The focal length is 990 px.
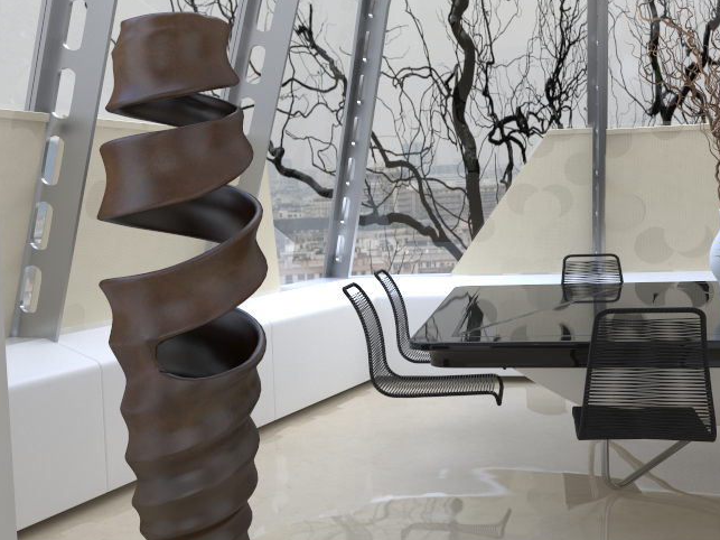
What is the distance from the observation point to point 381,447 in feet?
17.2

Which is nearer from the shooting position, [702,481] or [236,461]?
[236,461]

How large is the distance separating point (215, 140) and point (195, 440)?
839 mm

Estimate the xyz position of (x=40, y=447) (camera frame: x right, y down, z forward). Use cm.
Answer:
(-129, 72, 393)

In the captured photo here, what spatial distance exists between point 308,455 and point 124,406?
94.0 inches

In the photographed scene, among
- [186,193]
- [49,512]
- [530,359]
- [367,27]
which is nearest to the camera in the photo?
[186,193]

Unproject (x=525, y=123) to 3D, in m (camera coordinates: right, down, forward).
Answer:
(1.16, -1.03, 7.09)

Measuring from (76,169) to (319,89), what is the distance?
8.97 feet

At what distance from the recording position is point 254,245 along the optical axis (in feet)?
9.47

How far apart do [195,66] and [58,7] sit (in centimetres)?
179

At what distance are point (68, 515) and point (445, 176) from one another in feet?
13.3

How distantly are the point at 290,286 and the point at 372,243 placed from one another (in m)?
0.94

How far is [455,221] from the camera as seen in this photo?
7.42 m

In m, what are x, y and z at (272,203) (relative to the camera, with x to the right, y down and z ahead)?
(-0.58, -0.44, 6.53)

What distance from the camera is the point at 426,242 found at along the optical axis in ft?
24.6

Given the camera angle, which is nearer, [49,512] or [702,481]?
[49,512]

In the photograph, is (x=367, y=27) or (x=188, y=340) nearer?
(x=188, y=340)

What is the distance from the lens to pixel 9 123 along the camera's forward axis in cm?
406

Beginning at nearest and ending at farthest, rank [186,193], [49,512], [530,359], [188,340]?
[186,193]
[188,340]
[530,359]
[49,512]

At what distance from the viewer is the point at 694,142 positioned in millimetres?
6902

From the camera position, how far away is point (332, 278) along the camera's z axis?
7.53 m

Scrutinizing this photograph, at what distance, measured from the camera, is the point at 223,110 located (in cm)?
301

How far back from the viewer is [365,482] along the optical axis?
15.0ft
